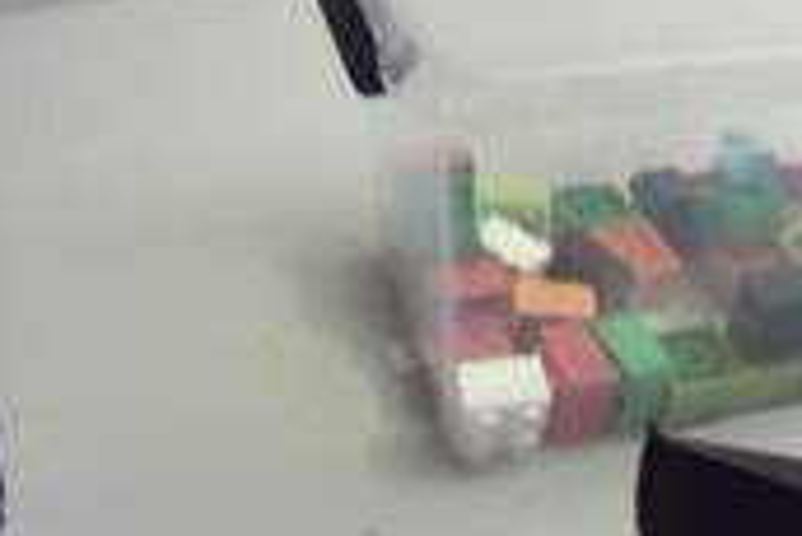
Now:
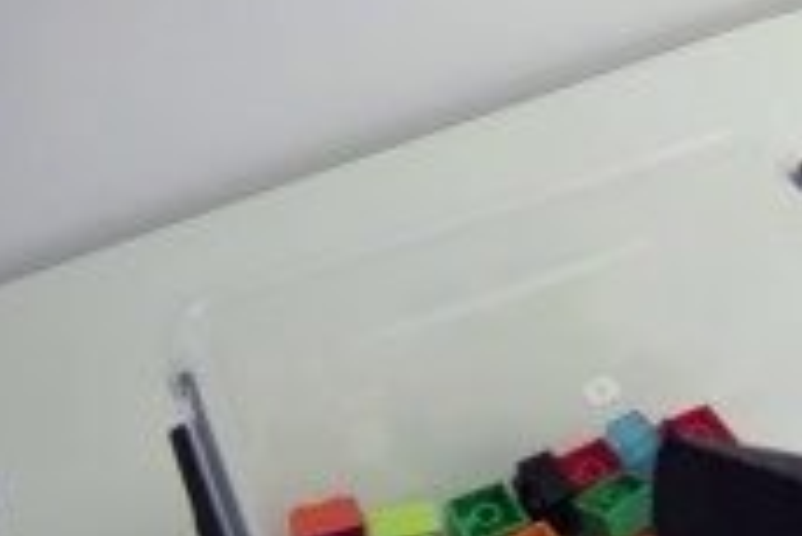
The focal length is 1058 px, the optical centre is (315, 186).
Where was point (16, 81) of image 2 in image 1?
out of view
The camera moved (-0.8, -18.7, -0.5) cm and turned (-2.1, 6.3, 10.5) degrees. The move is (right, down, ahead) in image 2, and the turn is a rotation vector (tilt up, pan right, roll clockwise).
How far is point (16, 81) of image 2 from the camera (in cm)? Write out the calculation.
Match in image 1: out of view, so can't triangulate
Depth by eye ≈ 63.7 cm
